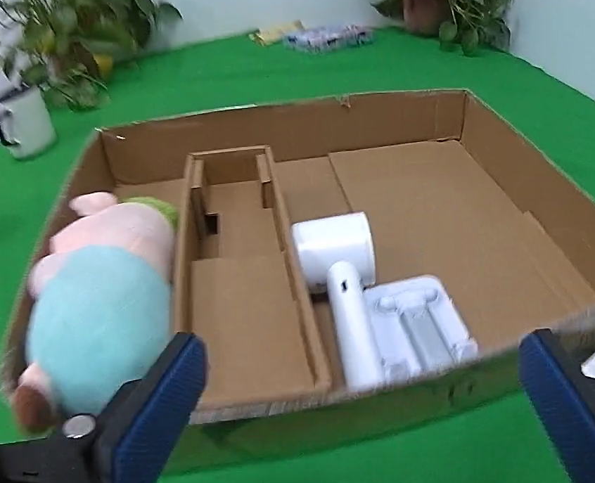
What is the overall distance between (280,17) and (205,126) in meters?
0.795

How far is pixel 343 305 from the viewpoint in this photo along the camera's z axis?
0.284m

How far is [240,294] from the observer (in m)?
0.289

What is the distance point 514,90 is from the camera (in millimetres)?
692

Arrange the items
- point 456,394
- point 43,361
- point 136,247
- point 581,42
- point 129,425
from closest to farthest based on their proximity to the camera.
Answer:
point 129,425 < point 43,361 < point 456,394 < point 136,247 < point 581,42

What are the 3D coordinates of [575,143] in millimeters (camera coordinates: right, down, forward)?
(407, -143, 530)

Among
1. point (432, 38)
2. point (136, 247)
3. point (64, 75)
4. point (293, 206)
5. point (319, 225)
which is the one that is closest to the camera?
point (136, 247)

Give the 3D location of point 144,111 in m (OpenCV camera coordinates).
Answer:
(-0.278, -0.224, 0.712)

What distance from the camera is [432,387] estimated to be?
0.215 m

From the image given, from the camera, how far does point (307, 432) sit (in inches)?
8.82

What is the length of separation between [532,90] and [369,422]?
0.726 meters

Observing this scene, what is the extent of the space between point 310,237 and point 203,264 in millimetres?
81

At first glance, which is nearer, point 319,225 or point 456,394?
point 456,394

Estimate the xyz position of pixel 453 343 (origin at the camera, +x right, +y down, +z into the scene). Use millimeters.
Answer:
(105, 71, 276)

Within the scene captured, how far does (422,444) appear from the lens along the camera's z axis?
241mm

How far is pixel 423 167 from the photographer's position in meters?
0.472

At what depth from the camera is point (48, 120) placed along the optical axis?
63.6cm

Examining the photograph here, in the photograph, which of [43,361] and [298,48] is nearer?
[43,361]

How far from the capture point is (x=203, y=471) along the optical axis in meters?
0.240

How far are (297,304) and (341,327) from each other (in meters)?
0.032

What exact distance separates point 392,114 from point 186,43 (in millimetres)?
835

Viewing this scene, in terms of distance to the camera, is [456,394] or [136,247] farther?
[136,247]

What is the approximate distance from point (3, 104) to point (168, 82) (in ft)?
1.174
